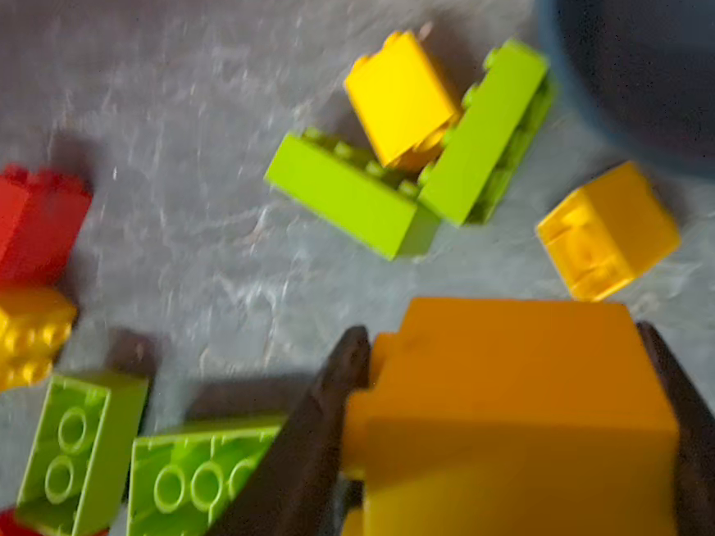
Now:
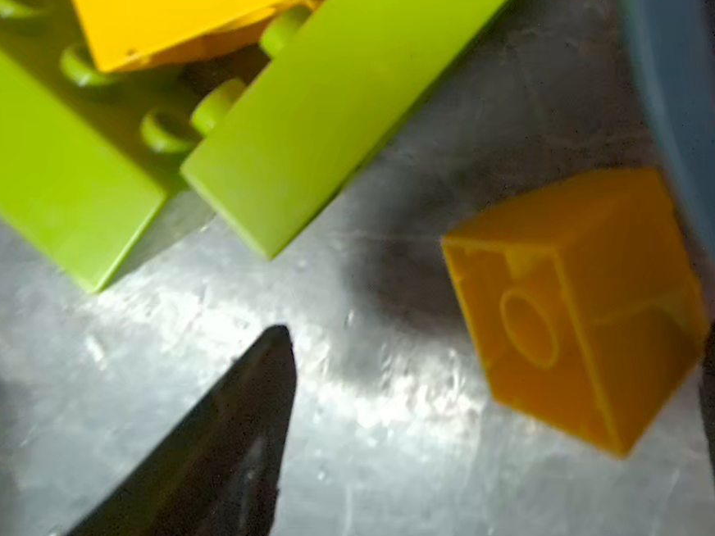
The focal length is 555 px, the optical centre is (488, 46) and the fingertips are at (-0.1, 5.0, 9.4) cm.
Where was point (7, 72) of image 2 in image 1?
[350, 176]
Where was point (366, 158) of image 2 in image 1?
[492, 175]
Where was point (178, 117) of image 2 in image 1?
[413, 181]
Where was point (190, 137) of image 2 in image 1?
[419, 185]
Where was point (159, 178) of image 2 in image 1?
[411, 202]
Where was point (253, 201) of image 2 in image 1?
[449, 202]
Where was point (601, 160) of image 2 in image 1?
[603, 170]
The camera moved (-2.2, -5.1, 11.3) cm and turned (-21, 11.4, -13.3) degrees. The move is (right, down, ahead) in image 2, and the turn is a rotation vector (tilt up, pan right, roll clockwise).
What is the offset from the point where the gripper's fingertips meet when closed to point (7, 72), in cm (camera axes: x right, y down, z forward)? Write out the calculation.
Same point in image 1: (350, 176)
Lens distortion: small
With the camera's turn undone = (350, 176) rotated by (21, -11.4, 13.3) degrees = (222, -78)
Shift in x = 222 - 7 = 215 px
Pixels from centre = 222 - 488 = -266 px
Depth = (focal length * move right - pixels from centre * move ahead) / shift = (555 * (-2.2) - (-266) * 11.3) / 215 = (-1221 - (-3005.8)) / 215 = 1784.8 / 215 = 8.3 cm
Right of the camera = (x - centre x) * depth / focal length = (7 - 488) * 8.3 / 555 = -7.2 cm
Down from the camera = (y - centre y) * depth / focal length = (72 - 46) * 8.3 / 555 = 0.4 cm
Offset = (right, down, depth) - fingertips = (-7.2, 0.4, 8.3) - (-0.1, 5.0, 9.4) = (-7.1, -4.6, -1.1) cm
Would the fingertips close on that exact spot? no
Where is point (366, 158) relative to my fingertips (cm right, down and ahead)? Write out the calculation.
Same point in image 1: (492, 175)
Lens distortion: small
With the camera's turn undone = (492, 175) rotated by (21, -11.4, 13.3) degrees = (374, -45)
Shift in y = -45 - 158 = -203 px
Pixels from centre = -45 - 46 = -91 px
Depth = (focal length * move down - pixels from centre * move ahead) / shift = (555 * (-5.1) - (-91) * 11.3) / (-203) = (-2830.5 - (-1028.3)) / (-203) = -1802.2 / (-203) = 8.9 cm
Right of the camera = (x - centre x) * depth / focal length = (366 - 488) * 8.9 / 555 = -2.0 cm
Down from the camera = (y - centre y) * depth / focal length = (158 - 46) * 8.9 / 555 = 1.8 cm
Offset = (right, down, depth) - fingertips = (-2.0, 1.8, 8.9) - (-0.1, 5.0, 9.4) = (-1.9, -3.2, -0.5) cm
Would the fingertips close on that exact spot? no
